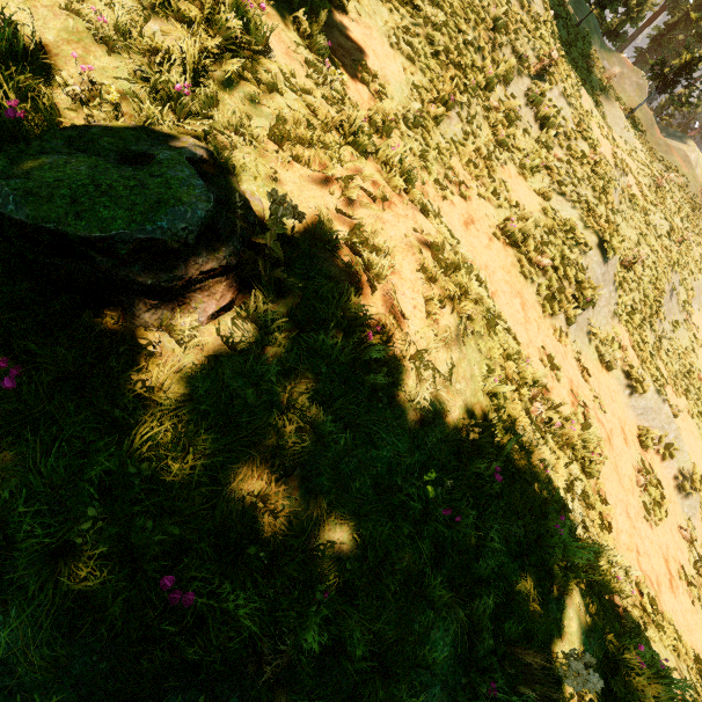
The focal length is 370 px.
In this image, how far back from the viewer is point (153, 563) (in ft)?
6.01

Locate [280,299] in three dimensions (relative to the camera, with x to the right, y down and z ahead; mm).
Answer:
(-509, -373, 2703)

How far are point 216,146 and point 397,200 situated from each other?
1864 mm

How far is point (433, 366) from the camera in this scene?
3.14m

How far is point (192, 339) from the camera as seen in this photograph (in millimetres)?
2318

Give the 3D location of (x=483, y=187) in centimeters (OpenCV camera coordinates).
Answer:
(307, -379, 858)

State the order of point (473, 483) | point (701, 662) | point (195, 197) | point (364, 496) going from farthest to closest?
point (701, 662), point (473, 483), point (364, 496), point (195, 197)

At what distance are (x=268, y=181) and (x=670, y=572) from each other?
35.4 ft

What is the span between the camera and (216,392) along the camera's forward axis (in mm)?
2250

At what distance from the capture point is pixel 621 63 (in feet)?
96.3

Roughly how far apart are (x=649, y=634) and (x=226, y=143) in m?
8.03

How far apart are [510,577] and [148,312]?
337cm

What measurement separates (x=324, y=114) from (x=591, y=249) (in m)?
8.61

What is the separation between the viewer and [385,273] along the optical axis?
3104mm

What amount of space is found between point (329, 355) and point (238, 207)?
1.11 meters

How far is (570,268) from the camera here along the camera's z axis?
29.6 feet

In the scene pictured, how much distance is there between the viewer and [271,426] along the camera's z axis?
2341 mm

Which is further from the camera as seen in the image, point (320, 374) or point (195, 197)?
point (320, 374)

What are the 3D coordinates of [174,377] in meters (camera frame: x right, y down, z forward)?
(-1.04, 0.16, 2.19)

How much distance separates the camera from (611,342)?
35.1 ft

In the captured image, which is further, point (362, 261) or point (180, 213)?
point (362, 261)

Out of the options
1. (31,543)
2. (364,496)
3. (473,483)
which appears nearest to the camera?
(31,543)
